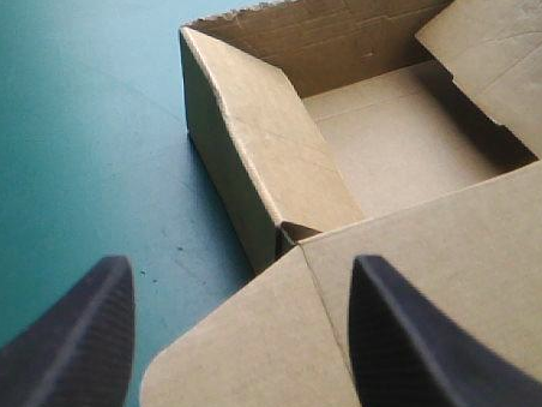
Point (494, 113) is at a depth of 45.3 cm.
The distance between the lens and point (68, 65) is 54.1 cm.
Looking through the camera, point (354, 49) is about 50.7 cm away.
The difference in camera distance, point (182, 117) minus point (321, 186), is 11.8 cm.
The real-world distance between point (361, 117) and point (494, 113) is approximately 10.8 cm.
Point (361, 117) is at a depth of 51.3 cm.
Point (74, 378) appears at a camera distance of 8.4 cm.
